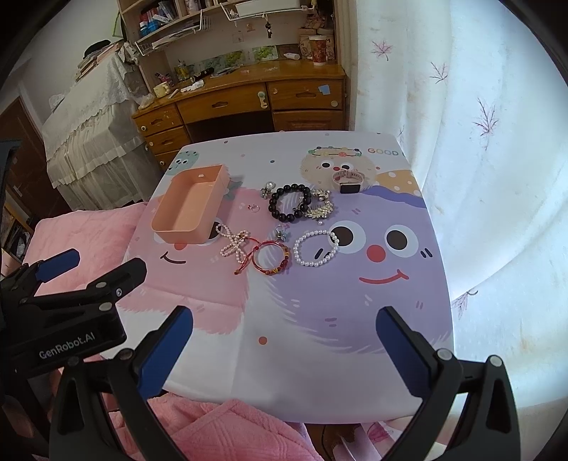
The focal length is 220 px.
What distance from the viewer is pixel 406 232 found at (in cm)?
35.6

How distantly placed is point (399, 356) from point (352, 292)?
0.242 meters

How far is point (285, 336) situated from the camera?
29.6 centimetres

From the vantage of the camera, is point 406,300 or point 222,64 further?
point 222,64

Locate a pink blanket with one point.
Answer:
[231, 433]

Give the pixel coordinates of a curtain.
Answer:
(497,142)

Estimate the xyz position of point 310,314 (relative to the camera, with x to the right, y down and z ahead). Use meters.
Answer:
(0.038, 0.103, 0.307)

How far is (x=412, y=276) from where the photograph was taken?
0.313 meters

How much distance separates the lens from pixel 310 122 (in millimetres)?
927

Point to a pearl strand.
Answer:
(234, 243)

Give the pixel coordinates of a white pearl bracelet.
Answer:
[316, 248]

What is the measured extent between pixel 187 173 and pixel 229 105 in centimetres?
65.3

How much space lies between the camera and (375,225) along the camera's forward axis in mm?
372

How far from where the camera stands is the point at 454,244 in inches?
10.97

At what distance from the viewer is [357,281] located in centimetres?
32.3

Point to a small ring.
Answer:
[254,207]

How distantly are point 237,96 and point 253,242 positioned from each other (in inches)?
33.02

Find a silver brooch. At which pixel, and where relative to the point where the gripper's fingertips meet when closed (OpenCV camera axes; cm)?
(322,209), offset (6.6, -9.9, 25.8)

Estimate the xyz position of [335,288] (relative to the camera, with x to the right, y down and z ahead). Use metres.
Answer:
(0.077, 0.067, 0.324)

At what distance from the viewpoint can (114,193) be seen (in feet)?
4.327

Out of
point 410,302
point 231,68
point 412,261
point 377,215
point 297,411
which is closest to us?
point 297,411

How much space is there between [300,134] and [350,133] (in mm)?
142

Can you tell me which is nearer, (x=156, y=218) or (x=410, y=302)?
(x=410, y=302)
